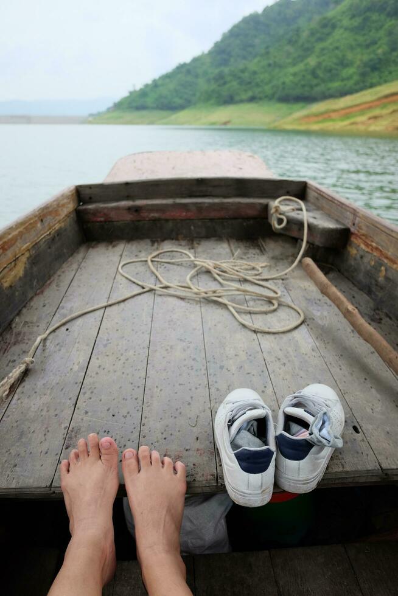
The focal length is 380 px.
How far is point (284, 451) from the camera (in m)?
0.655
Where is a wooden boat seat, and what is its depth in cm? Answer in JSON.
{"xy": [316, 227], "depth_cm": 136.5}
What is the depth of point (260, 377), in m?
0.895
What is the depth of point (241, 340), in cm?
101.9
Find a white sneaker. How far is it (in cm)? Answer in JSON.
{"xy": [246, 447], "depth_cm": 62.1}
